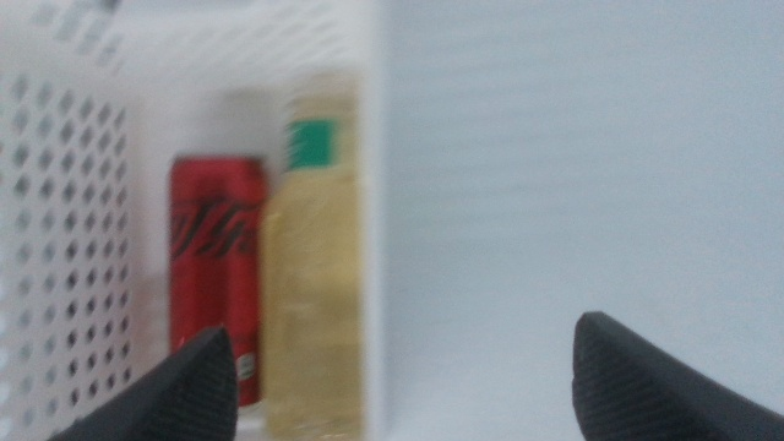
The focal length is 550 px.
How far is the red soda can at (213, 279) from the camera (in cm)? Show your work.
Actual size ≈ 4.7 cm
Edges: (171, 278), (258, 281)
Apparent size = √((258 - 171)² + (281 - 278)²) = 87 px
Distance from the camera = focal length × actual size / apparent size = 550 × 4.7 / 87 = 29.7 cm
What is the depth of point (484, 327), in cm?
35.2
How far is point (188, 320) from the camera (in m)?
0.303
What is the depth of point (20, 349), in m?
0.261
